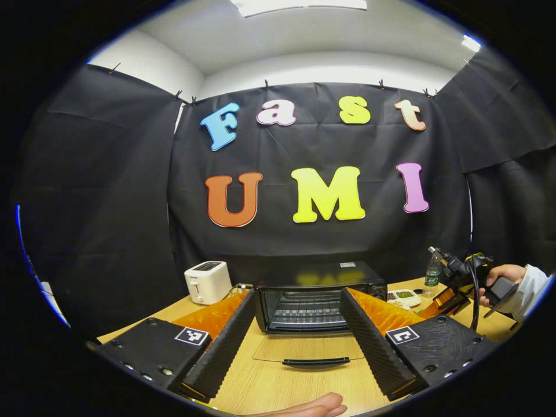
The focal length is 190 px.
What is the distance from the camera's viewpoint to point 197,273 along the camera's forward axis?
565 millimetres

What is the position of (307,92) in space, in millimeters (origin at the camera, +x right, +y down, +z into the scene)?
(147, -779, 886)

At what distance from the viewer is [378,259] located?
0.701 meters

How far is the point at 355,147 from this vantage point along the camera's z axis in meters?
0.805

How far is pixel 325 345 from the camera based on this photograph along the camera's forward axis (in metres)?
0.320

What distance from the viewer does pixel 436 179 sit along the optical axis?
0.673 meters

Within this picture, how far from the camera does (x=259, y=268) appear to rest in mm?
796

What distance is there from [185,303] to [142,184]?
2.131ft

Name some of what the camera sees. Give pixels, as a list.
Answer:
- open electric oven (314, 295)

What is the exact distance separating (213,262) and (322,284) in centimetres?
52.6

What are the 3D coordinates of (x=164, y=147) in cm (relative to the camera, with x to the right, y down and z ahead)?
(-64.7, -38.7, 84.6)

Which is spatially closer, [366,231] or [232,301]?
[232,301]

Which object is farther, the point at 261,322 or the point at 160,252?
the point at 160,252

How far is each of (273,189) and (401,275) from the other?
76.4cm

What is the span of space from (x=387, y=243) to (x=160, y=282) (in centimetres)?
113.1

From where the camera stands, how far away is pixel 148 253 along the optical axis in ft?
2.375

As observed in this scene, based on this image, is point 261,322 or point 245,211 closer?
point 261,322

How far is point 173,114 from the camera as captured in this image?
0.869 m
